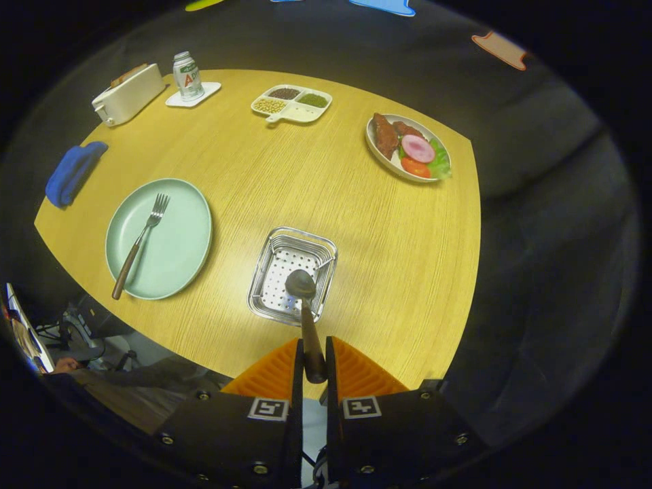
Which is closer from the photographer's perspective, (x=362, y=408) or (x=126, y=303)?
(x=362, y=408)

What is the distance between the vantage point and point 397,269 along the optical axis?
346 millimetres

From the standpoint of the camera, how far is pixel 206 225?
11.67 inches

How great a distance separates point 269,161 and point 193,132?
0.693 feet

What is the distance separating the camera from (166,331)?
0.833ft

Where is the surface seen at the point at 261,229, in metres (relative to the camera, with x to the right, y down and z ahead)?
(-0.098, -0.027, 0.327)

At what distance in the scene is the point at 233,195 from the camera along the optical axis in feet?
1.096

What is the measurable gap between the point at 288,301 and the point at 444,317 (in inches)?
10.79

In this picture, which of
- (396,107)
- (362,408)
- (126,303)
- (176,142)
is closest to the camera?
(362,408)

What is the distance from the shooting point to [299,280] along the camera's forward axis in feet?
0.938

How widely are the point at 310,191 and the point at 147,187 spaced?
289 mm

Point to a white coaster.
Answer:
[209, 91]

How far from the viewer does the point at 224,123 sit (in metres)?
0.377

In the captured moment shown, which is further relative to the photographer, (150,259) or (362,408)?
(150,259)

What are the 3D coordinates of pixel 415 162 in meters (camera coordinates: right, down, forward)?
(0.183, -0.191, 0.400)

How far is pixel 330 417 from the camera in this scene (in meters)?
0.058

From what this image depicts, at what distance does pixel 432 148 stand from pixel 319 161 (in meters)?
0.258

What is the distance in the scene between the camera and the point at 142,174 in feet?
1.025
